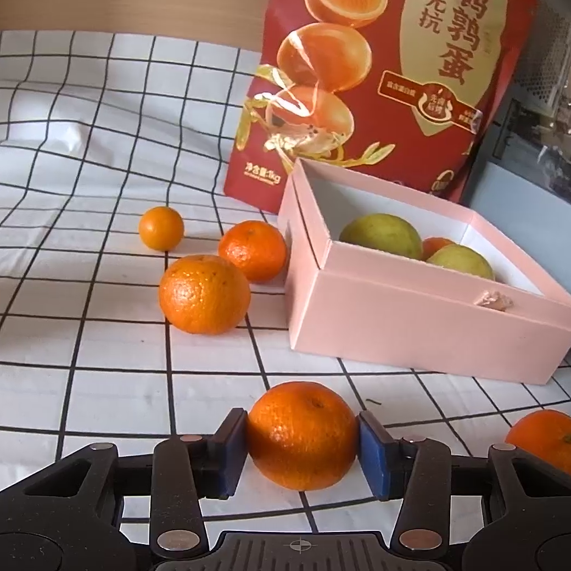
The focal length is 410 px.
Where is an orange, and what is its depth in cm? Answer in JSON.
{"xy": [302, 434], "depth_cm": 13.0}
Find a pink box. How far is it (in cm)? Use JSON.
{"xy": [357, 302], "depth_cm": 21.3}
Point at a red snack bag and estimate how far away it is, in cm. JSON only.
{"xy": [384, 72], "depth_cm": 32.9}
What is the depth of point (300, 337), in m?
0.223
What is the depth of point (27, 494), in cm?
6.2
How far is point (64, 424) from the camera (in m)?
0.146
